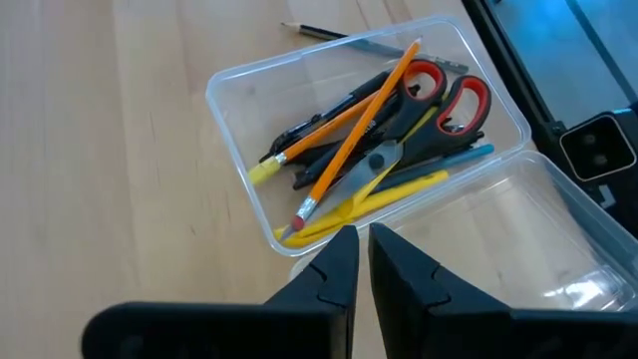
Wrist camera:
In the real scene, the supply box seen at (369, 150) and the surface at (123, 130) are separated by seventeen centimetres, point to point.
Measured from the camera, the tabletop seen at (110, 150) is twenty-two centimetres away.
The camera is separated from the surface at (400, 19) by thirty-one centimetres.
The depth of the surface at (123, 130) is twenty-two centimetres.
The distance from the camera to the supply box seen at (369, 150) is twenty-three centimetres.
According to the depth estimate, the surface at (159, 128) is twenty-three centimetres from the camera.
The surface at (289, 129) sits twenty-five centimetres from the camera.
